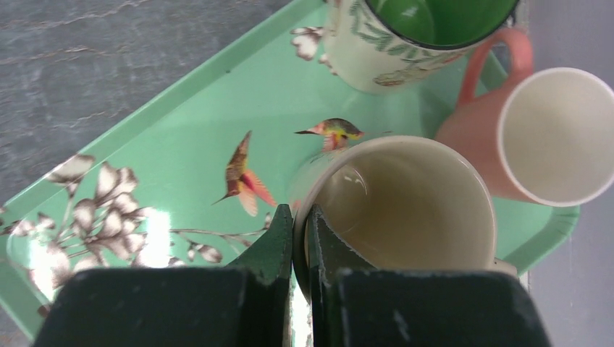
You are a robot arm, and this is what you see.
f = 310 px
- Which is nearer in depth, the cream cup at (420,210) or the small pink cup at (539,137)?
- The cream cup is nearer the lens.
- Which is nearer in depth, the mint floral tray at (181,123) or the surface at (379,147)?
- The surface at (379,147) is nearer the lens.
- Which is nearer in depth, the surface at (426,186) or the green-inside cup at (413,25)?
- The surface at (426,186) is nearer the lens.
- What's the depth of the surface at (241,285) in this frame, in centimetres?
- It's about 3.3 cm away.
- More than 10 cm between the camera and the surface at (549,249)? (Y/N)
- Y
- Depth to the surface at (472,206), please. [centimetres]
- Close to 15.0 cm.
